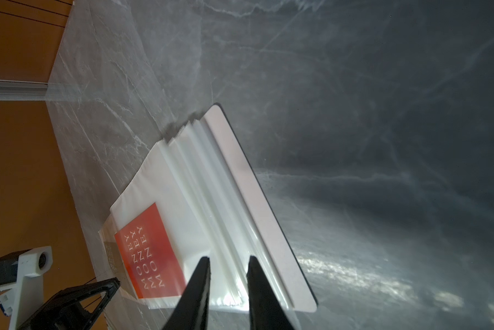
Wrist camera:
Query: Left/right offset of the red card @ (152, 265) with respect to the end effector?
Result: Compared with the fingertips, the red card @ (152, 265) sits off to the side by 4 in left.
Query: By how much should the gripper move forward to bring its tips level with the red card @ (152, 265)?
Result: The gripper's remaining advance to be level with the red card @ (152, 265) is 4 in.
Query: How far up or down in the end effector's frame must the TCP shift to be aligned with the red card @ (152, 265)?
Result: The up/down offset of the red card @ (152, 265) from the tool axis, in the gripper's own frame, is 5 in down.
